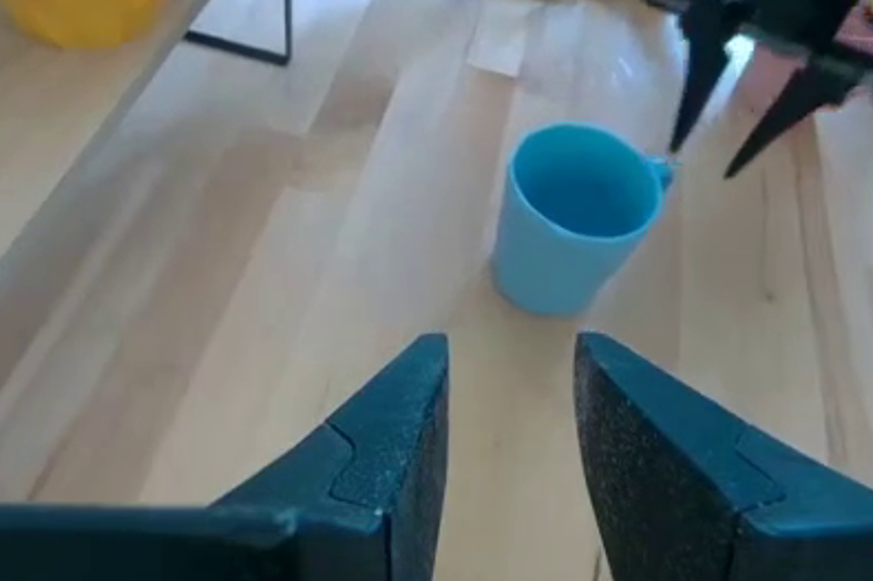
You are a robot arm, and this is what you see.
breadth of the blue mug seen at (584, 193) ... 8 centimeters
longest extent of the blue mug seen at (584, 193) ... 12 centimeters
